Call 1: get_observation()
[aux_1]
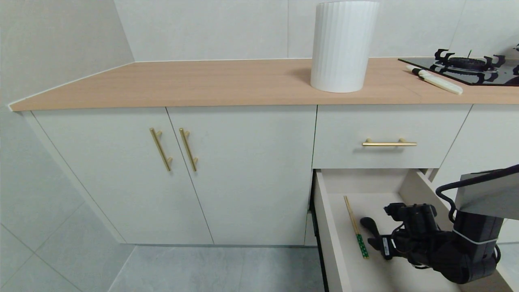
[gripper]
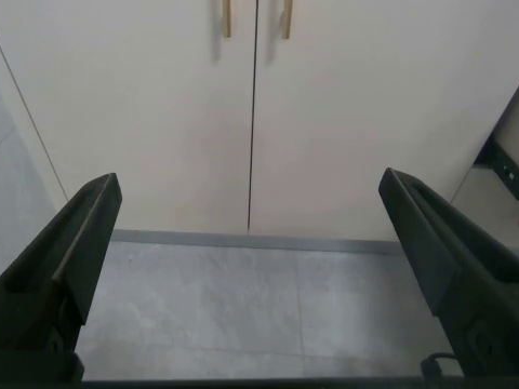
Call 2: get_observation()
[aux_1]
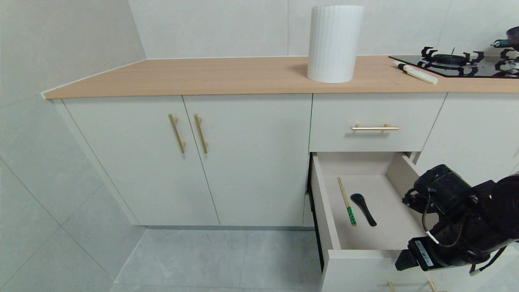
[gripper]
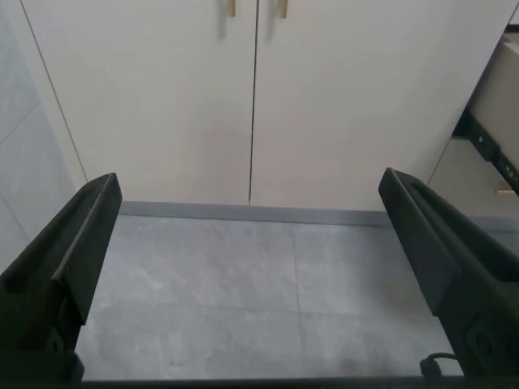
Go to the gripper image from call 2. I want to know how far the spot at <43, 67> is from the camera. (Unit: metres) 0.619 m
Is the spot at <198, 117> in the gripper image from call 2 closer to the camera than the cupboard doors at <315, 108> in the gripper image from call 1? no
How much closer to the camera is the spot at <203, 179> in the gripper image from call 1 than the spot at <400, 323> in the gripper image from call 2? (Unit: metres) 0.108 m
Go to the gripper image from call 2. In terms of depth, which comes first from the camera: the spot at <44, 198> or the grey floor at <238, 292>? the spot at <44, 198>
